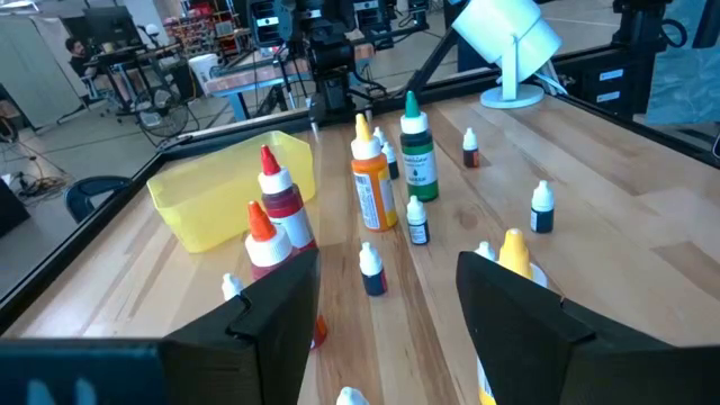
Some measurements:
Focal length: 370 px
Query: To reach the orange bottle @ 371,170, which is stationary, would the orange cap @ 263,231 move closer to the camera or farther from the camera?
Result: farther
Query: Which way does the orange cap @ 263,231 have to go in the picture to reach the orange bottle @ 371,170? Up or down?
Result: up
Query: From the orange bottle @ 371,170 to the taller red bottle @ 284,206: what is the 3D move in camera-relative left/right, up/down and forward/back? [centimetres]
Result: left: 7.5 centimeters, down: 3.4 centimeters, back: 4.1 centimeters
